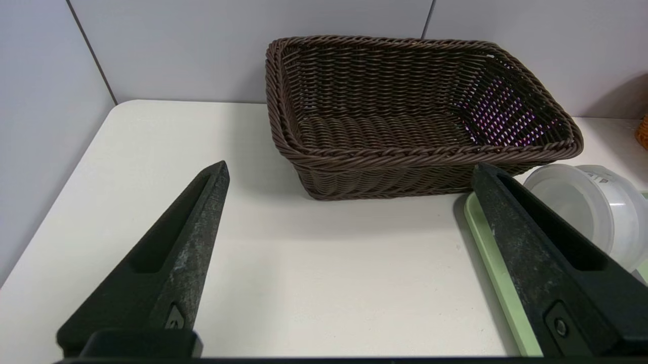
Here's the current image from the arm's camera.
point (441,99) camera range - 454mm
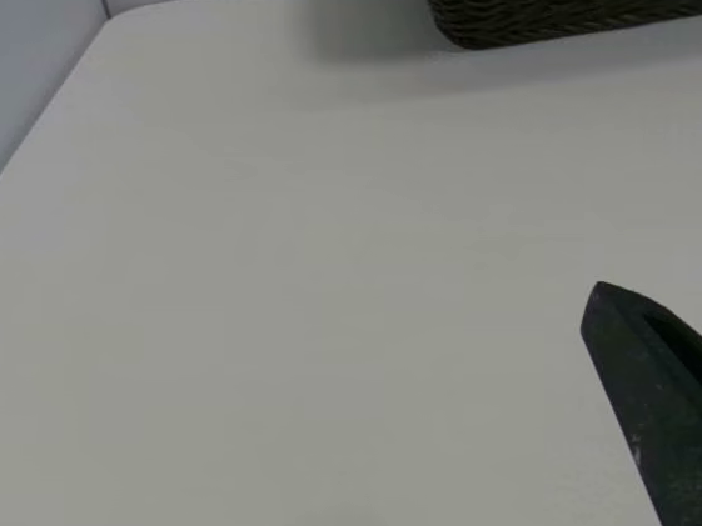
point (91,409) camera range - 290mm
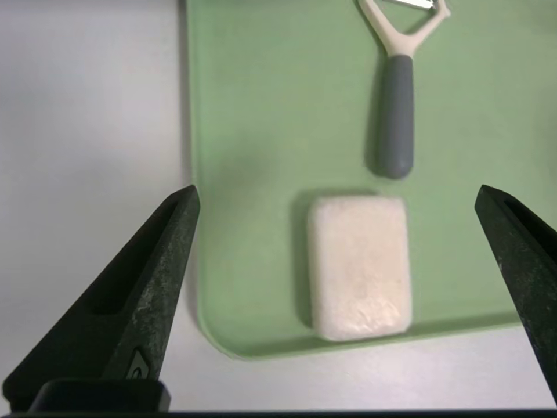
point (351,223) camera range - 226mm
